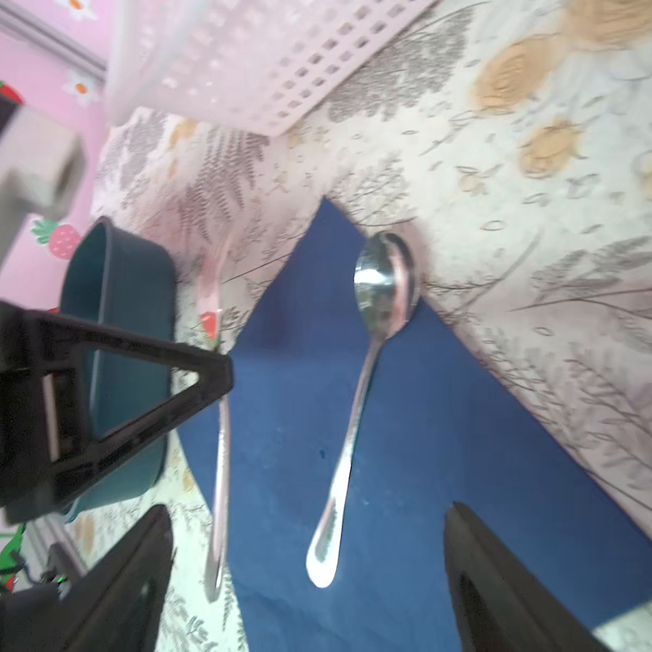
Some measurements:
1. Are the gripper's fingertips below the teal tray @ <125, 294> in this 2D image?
Yes.
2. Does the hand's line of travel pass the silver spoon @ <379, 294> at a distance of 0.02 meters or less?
No.
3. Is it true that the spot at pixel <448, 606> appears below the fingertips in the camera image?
Yes.
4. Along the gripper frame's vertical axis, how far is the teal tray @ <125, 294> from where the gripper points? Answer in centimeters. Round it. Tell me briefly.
You'd move 3 centimeters down.
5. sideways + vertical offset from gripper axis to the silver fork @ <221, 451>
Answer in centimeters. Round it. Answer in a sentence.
The gripper should go 6 centimeters to the left and 10 centimeters down.
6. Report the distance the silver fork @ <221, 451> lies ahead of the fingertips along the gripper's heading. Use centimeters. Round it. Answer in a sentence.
The approach-axis offset between the TCP and the silver fork @ <221, 451> is 12 centimeters.
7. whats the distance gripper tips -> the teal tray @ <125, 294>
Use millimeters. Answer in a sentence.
Distance from the claw tips to the teal tray @ <125, 294> is estimated at 269 millimeters.
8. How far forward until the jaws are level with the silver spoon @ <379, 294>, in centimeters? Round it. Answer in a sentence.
The fingertips would draw level with the silver spoon @ <379, 294> after a forward move of 10 centimeters.
